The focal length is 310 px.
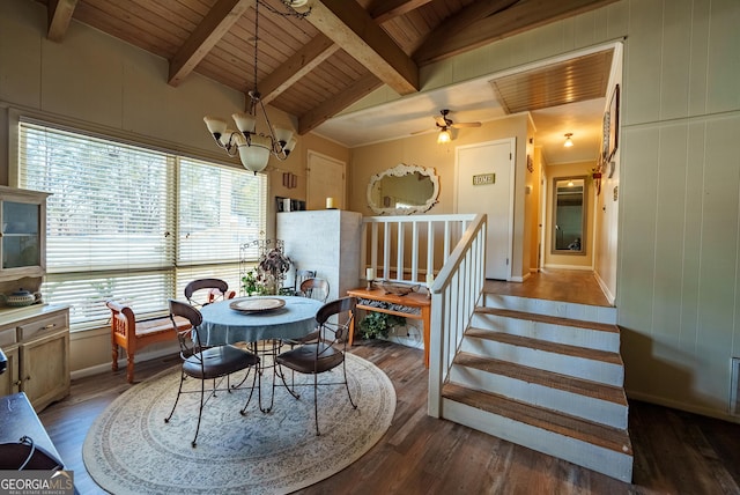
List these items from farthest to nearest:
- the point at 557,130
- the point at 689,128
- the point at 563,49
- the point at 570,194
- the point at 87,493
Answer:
the point at 570,194
the point at 557,130
the point at 563,49
the point at 689,128
the point at 87,493

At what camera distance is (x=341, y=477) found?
5.91 ft

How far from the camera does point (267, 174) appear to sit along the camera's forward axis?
4.59m

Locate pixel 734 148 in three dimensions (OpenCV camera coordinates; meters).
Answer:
(2.82, -0.76, 2.36)

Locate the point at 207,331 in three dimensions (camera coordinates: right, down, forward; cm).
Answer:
(-114, 59, 215)

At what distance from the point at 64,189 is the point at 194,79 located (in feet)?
6.23

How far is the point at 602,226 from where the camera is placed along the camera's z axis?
168 inches

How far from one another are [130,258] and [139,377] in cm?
124

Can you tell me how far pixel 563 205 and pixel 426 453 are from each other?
6669mm

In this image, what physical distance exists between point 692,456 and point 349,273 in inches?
135

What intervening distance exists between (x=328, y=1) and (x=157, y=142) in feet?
7.84

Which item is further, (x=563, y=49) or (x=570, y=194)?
(x=570, y=194)

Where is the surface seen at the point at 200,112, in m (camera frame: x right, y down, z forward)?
(-2.12, -1.68, 3.82)

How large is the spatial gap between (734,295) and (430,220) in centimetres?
263

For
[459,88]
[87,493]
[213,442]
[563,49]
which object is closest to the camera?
[87,493]

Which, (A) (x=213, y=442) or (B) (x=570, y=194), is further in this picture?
(B) (x=570, y=194)

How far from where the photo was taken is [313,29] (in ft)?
11.4

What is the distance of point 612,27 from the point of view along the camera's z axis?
2756 mm

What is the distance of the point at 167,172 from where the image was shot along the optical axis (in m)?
3.55

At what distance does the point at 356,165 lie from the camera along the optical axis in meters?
6.02

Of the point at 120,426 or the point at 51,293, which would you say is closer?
the point at 120,426

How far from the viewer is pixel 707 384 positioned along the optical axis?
2.45m

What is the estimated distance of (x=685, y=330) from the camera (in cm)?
250
